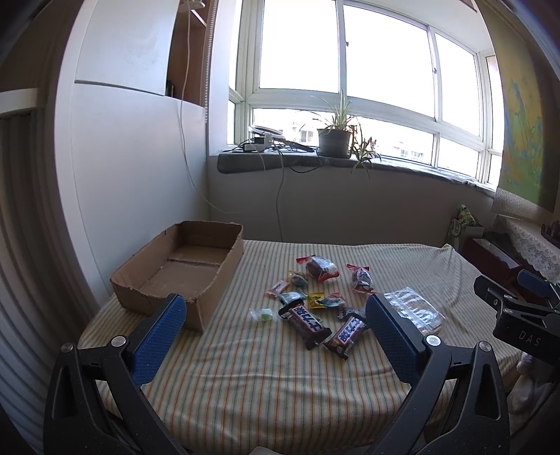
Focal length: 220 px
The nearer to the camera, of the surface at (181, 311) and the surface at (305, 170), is the surface at (181, 311).
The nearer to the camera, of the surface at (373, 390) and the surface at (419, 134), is the surface at (373, 390).
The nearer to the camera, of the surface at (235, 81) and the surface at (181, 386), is the surface at (181, 386).
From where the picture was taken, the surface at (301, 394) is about 7.2 in away.
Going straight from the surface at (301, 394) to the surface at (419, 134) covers 74.9 in.
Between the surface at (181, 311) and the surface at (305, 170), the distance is 29.6 in.
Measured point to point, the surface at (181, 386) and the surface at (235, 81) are 63.6 in apart.
